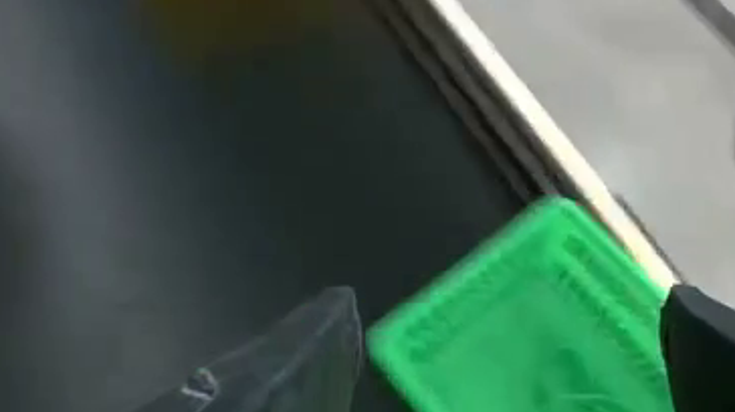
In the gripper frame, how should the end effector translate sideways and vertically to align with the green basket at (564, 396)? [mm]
40 to the right, 142 down
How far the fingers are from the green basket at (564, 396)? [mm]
230
